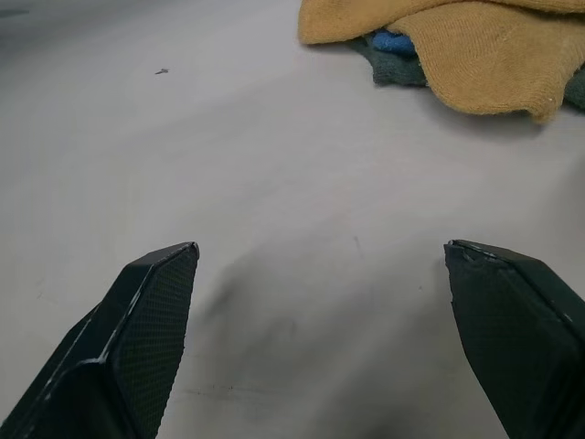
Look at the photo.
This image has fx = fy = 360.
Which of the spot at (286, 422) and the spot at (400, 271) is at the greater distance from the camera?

spot at (400, 271)

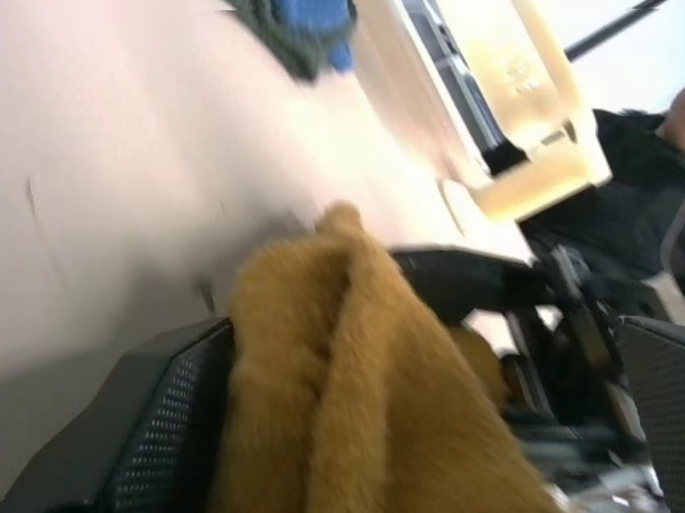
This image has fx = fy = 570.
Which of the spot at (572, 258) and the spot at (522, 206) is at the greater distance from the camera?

spot at (522, 206)

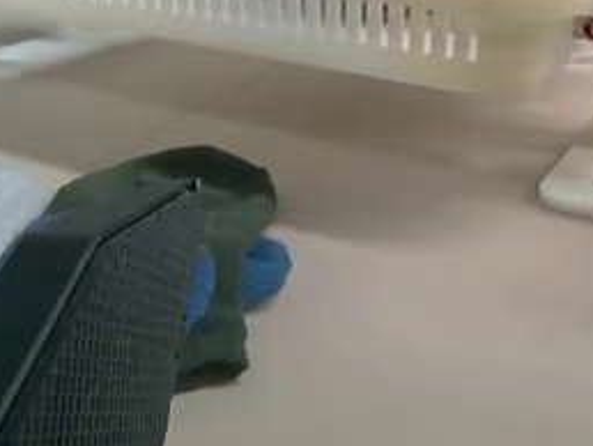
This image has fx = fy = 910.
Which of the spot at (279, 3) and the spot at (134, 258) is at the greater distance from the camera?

spot at (279, 3)

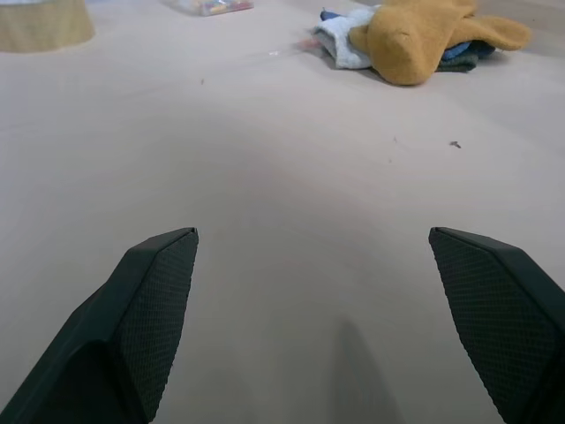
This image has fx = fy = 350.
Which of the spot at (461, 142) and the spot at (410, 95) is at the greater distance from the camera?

spot at (410, 95)

